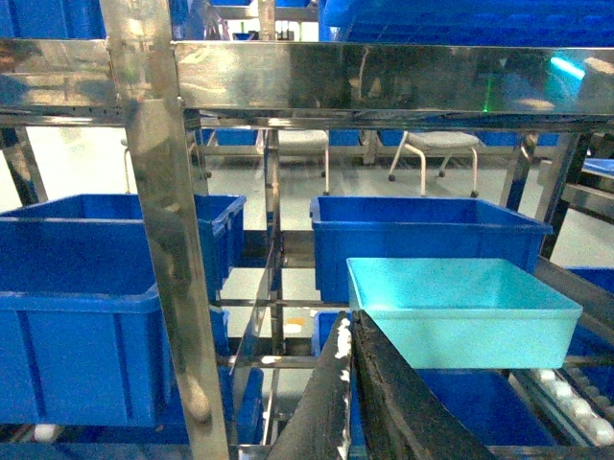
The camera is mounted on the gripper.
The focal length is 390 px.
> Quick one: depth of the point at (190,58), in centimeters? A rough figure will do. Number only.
22
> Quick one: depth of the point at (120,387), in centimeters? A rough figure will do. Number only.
42
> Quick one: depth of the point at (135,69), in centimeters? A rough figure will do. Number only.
22
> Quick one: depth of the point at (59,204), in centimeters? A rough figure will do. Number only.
95
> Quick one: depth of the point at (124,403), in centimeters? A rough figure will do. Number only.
43
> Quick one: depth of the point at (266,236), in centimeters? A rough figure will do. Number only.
108
